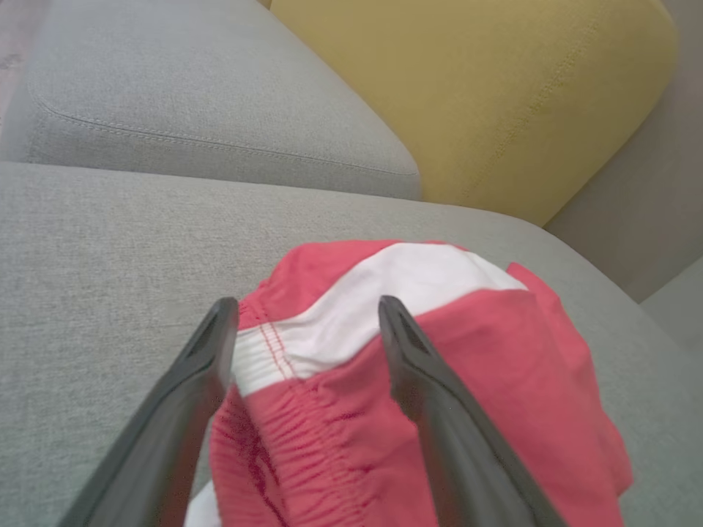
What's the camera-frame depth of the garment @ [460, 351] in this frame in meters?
around 0.115m
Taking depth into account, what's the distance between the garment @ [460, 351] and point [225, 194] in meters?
around 0.202m
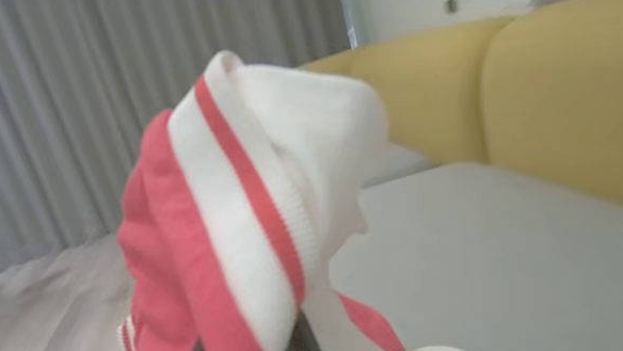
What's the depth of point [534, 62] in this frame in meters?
around 1.237m
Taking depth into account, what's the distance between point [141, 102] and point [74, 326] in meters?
around 1.725m
